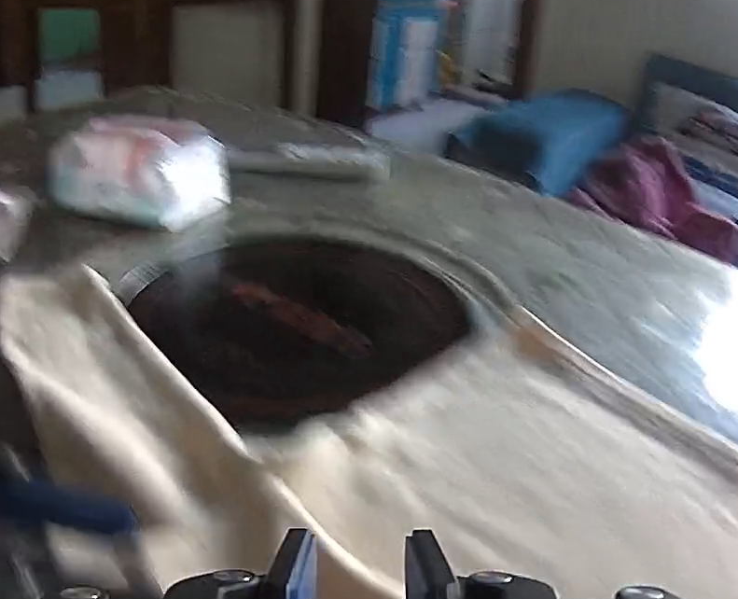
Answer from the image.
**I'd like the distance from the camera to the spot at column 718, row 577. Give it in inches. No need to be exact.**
about 10 inches

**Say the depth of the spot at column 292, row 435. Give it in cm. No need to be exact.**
about 33 centimeters

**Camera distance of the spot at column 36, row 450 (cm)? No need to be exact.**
about 30 centimeters

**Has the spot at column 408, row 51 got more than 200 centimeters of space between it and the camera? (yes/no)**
yes

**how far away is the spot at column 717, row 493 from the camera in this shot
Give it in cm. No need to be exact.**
about 31 centimeters

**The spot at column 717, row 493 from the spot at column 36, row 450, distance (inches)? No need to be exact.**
about 13 inches

